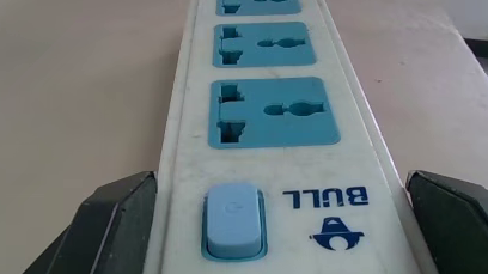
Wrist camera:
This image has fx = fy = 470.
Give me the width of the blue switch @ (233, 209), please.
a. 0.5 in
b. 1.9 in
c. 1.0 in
a
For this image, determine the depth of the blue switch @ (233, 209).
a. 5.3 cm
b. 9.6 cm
b
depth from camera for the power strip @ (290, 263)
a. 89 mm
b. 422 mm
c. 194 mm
a
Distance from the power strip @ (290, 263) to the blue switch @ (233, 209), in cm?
1.6 cm
